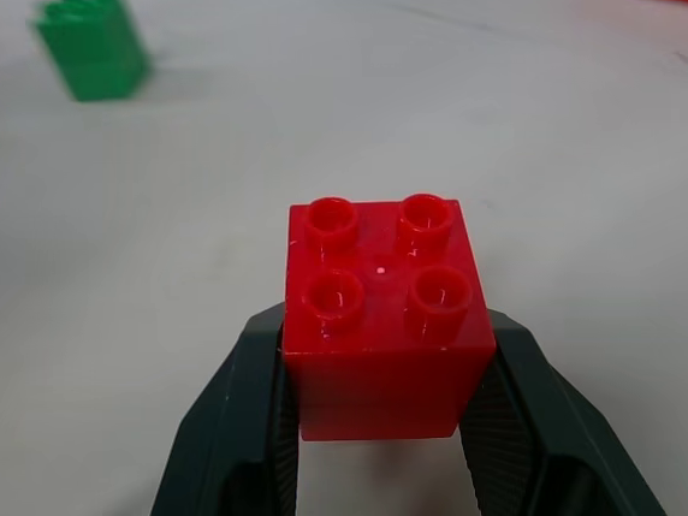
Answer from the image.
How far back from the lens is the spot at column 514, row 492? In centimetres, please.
Somewhere near 6.5 cm.

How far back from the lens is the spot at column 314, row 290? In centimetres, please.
Somewhere near 7.0 cm.

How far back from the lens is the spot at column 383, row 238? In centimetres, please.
Somewhere near 8.0 cm.

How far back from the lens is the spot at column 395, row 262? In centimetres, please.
Somewhere near 7.7 cm.

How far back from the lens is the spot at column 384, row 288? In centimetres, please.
Somewhere near 7.4 cm.

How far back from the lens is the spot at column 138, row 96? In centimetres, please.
Somewhere near 21.3 cm.

